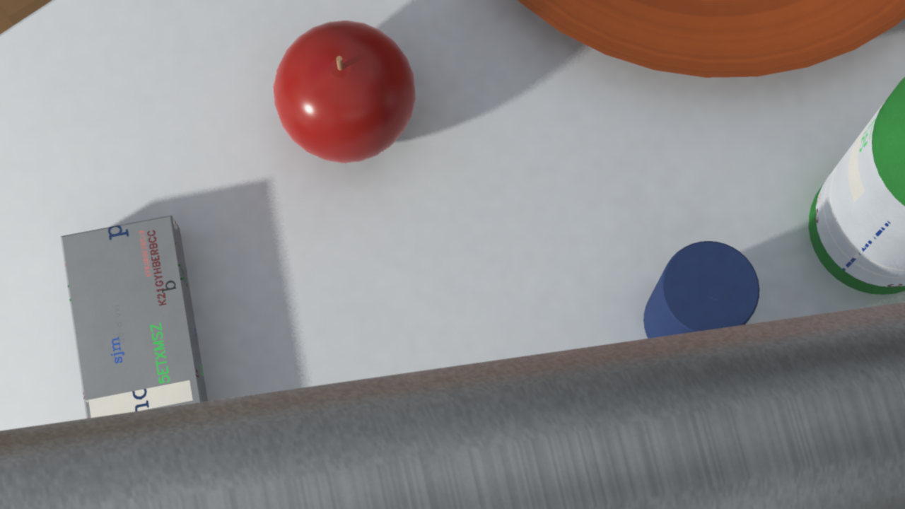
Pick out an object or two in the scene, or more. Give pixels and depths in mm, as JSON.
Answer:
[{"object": "box", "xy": [133, 317], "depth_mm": 691}]

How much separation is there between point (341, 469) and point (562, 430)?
0.171 ft

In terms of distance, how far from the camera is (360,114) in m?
0.685

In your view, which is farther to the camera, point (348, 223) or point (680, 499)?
point (348, 223)

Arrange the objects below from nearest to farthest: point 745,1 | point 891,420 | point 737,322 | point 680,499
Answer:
point 680,499, point 891,420, point 737,322, point 745,1

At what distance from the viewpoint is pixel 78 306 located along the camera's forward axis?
692 millimetres

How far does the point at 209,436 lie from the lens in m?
0.337

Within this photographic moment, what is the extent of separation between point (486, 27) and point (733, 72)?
0.117 meters

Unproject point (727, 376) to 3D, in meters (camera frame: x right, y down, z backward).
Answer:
(0.065, 0.029, -0.379)

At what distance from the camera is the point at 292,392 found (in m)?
0.358

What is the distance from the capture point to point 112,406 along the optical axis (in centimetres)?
68.0

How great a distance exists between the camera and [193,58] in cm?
74.7

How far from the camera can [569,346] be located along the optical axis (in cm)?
71.2

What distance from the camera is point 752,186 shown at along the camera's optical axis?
0.731 m

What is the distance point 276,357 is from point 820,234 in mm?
247

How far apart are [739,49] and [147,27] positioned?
27.5 centimetres

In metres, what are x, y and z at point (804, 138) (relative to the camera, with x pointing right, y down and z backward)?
(0.162, -0.053, -0.738)
